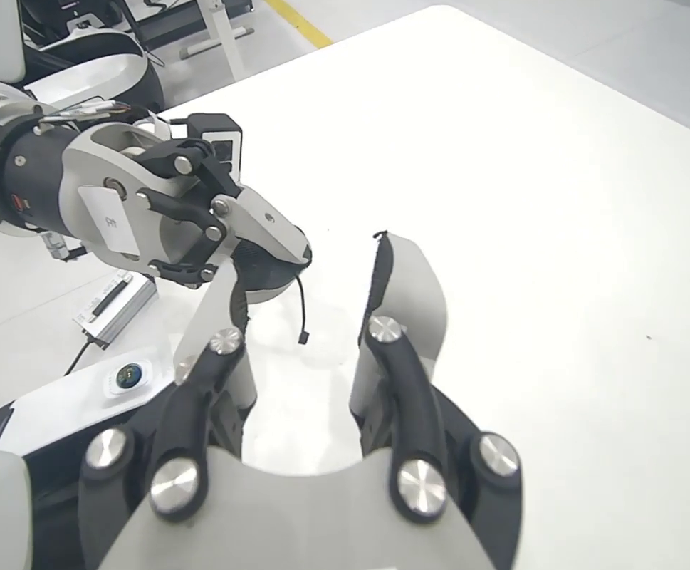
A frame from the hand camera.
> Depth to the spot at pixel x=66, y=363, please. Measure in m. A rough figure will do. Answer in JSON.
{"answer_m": 1.02}
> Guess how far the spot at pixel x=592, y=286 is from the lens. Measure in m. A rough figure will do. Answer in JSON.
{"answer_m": 0.30}
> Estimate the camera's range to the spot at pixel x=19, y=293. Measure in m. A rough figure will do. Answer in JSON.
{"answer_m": 1.17}
